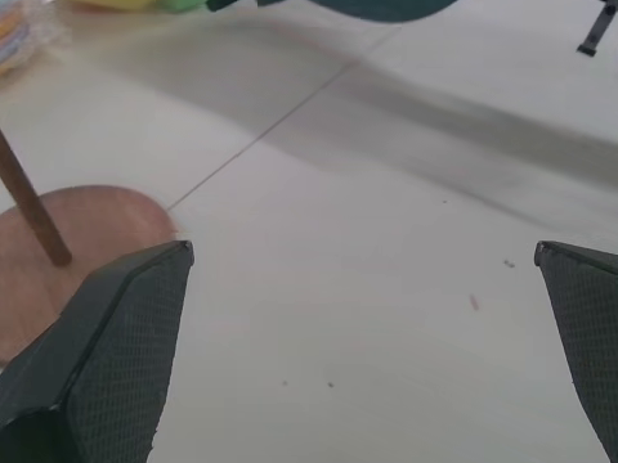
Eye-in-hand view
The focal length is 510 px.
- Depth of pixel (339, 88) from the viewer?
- about 46.3 cm
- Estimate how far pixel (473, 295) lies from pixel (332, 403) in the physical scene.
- about 10.9 cm
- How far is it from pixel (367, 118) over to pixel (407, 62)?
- about 10.6 cm
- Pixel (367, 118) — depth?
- about 42.9 cm
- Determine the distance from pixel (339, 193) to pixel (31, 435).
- about 32.2 cm
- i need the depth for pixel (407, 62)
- about 49.2 cm
